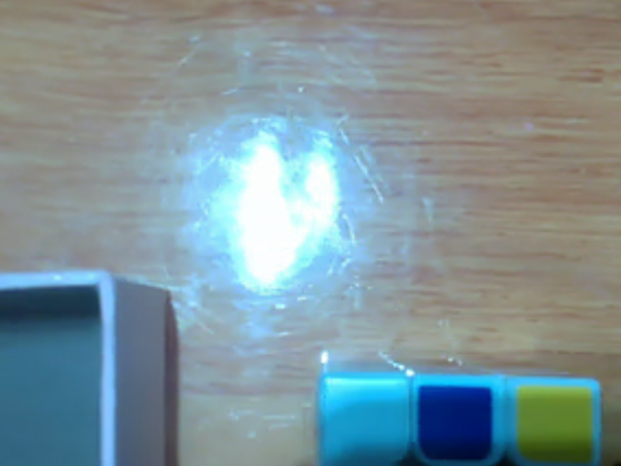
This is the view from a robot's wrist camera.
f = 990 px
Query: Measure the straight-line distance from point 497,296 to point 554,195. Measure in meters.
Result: 0.030 m
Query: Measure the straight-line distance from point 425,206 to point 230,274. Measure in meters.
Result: 0.053 m
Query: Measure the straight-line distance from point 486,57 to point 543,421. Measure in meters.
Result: 0.104 m
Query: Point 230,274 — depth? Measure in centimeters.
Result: 25.3 cm
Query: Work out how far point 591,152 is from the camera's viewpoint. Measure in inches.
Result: 10.1 in
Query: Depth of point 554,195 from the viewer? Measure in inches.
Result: 10.1 in
